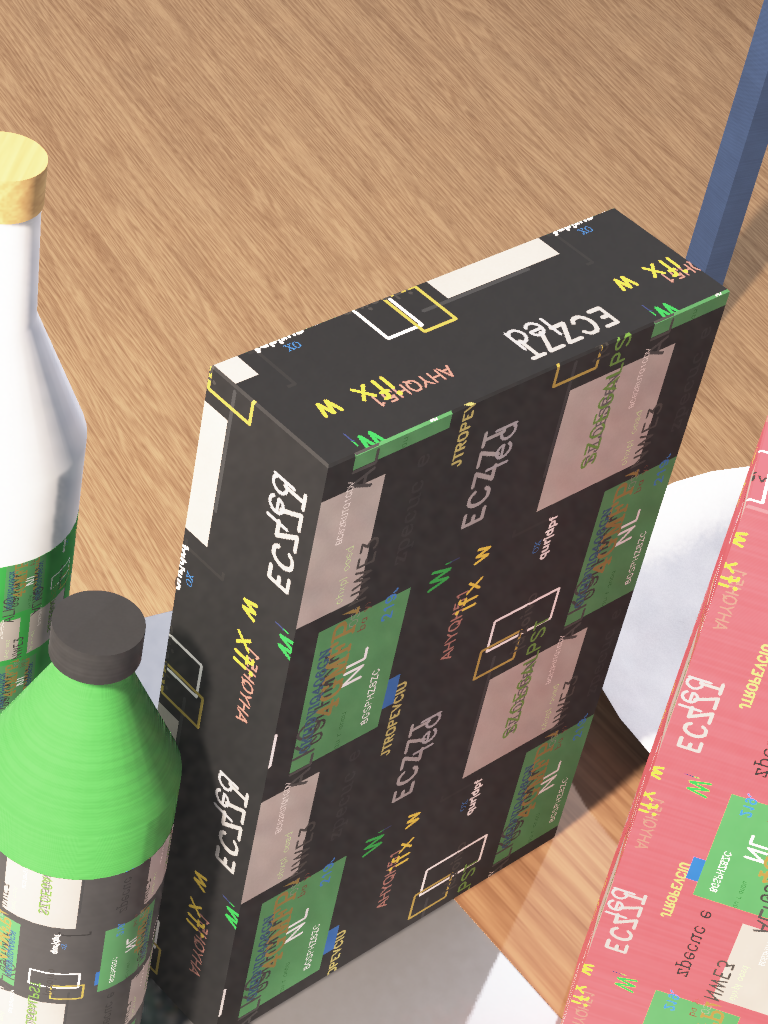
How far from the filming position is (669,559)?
114.5 centimetres

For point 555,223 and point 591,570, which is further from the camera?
point 555,223

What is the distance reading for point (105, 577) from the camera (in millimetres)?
2245

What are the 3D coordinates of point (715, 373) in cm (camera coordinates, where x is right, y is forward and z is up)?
(36.9, 266.1, 15.4)

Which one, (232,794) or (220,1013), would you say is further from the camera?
(220,1013)

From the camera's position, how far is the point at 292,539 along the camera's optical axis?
0.747 m

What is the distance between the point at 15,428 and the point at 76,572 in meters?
1.420

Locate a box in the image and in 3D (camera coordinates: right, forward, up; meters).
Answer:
(409,597), at (0.009, 0.802, -0.029)

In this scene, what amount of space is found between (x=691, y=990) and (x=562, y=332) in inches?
10.20

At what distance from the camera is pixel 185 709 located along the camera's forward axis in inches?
32.78

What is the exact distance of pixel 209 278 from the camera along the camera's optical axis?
2.636 metres

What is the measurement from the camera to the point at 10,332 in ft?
2.699

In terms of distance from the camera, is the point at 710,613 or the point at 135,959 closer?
the point at 710,613

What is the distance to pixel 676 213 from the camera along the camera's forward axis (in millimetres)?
2901

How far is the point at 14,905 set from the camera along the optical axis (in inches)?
31.70

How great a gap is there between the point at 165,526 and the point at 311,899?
144.4 centimetres

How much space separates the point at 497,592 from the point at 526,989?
194mm

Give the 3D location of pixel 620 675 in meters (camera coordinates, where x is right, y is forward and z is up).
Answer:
(0.106, 1.069, -0.073)
